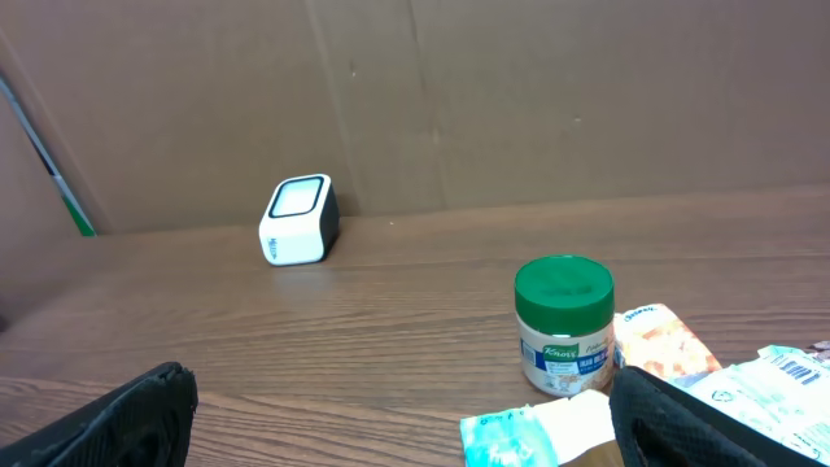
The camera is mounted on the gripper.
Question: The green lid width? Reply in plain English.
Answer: Around 6.1 centimetres across.

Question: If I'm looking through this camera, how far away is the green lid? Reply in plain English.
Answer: Approximately 28.5 centimetres.

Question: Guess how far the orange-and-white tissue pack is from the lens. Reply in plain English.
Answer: 29.3 centimetres from the camera.

